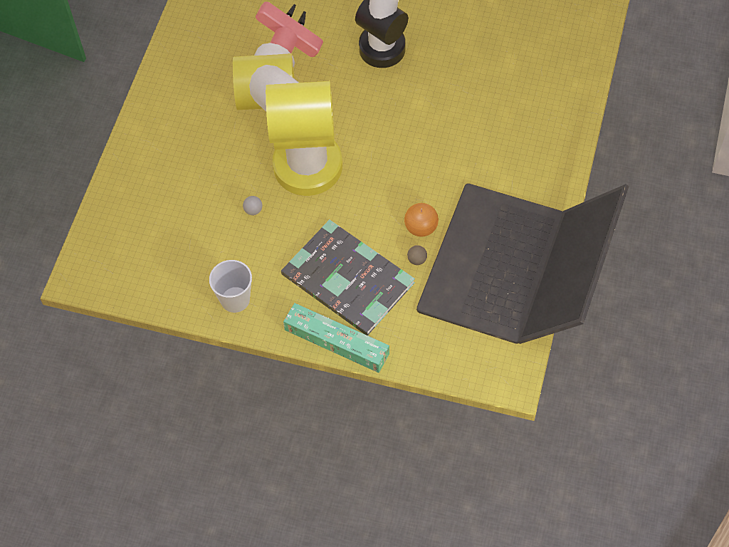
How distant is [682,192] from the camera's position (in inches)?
146.41

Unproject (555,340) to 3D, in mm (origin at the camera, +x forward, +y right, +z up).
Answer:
(3517, 484, -170)

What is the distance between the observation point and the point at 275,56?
2.812 metres

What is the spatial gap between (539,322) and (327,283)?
425mm

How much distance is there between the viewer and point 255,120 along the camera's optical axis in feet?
9.712

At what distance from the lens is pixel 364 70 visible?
301.6 centimetres

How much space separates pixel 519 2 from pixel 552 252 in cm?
65.6

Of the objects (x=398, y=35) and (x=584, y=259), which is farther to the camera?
(x=398, y=35)

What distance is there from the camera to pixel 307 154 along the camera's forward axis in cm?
278.4

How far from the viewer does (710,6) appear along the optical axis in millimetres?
4020

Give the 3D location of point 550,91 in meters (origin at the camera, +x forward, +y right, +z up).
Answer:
(2.978, 0.399, 0.390)

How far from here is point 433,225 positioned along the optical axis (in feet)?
9.101

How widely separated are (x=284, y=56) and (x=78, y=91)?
50.82 inches

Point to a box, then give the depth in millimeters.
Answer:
(337, 337), 2664 millimeters

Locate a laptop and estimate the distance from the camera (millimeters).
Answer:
(520,263), 2764 millimeters

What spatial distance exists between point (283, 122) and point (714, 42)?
1.854m

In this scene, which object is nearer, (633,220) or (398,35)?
(398,35)

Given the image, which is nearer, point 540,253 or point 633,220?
point 540,253

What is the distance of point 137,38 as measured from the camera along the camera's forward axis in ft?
13.163
